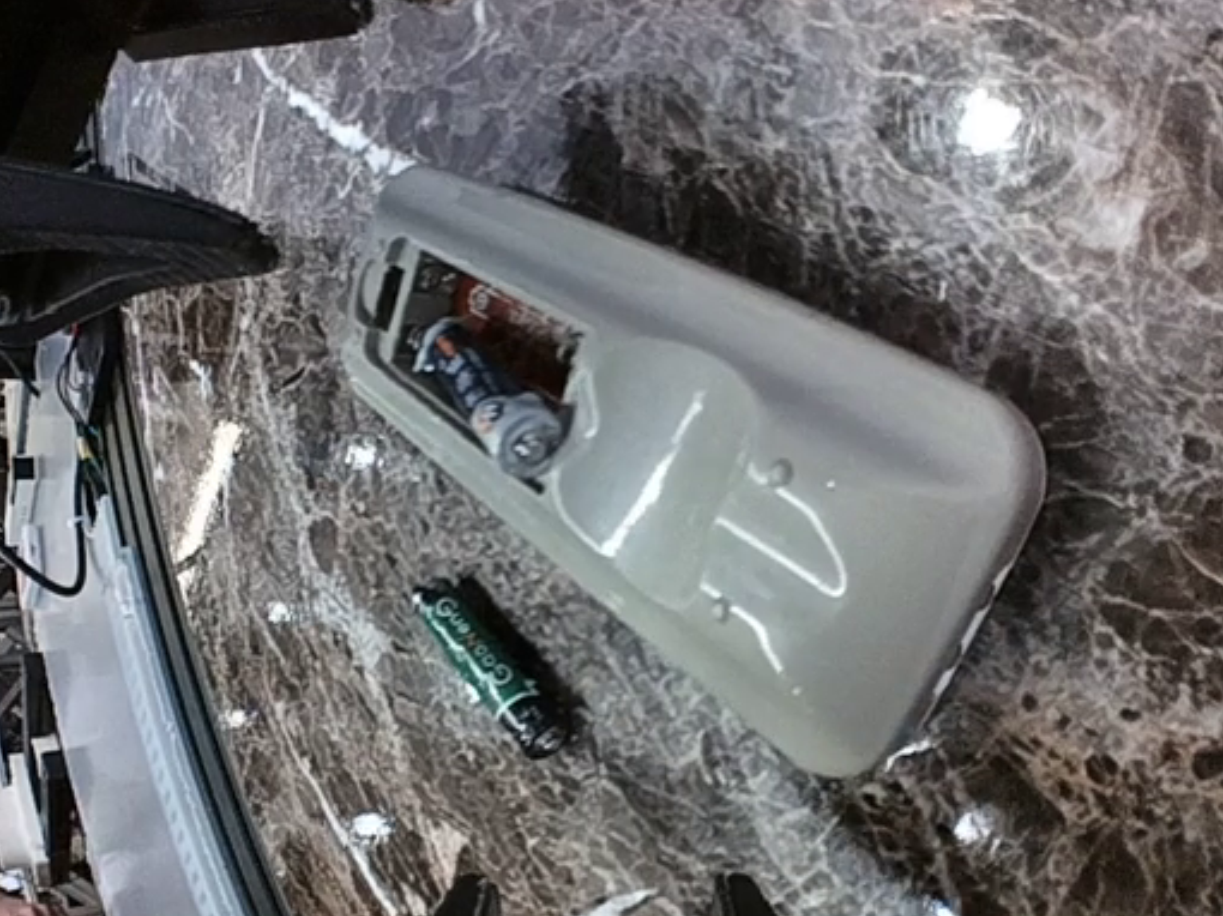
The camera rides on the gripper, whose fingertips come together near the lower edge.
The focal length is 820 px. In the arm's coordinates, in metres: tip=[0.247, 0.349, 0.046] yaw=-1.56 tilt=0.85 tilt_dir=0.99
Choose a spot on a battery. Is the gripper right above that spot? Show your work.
Battery: at (499, 684)
Going straight down, the gripper lands at: (749, 831)
Gap right in the image ≈ -0.049 m
Gap up in the image ≈ 0.018 m
Image right, in the arm's axes = (cos(yaw), sin(yaw)) = (cos(-1.56), sin(-1.56)) = (0.011, -1.000)
Image up, in the arm's axes = (-sin(yaw), cos(yaw)) = (1.000, 0.011)
Move = gap right * image right + gap up * image up = -0.049 * (0.011, -1.000) + 0.018 * (1.000, 0.011) = (0.017, 0.049) m
Target = tip + move = (0.247, 0.349) + (0.017, 0.049) = (0.264, 0.398) m
Distance to move = sqrt(0.017^2 + 0.049^2) = 0.052 m
Lined up (within 0.02 m)? 0.052 >= 0.02, so no
